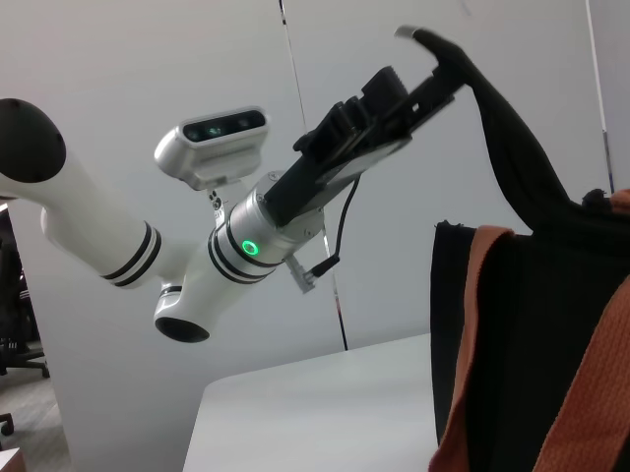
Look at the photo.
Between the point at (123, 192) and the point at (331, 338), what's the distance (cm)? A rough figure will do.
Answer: 33 centimeters
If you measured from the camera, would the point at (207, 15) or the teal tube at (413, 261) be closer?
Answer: not in this picture
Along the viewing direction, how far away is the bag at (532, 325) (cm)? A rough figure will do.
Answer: 29 centimeters
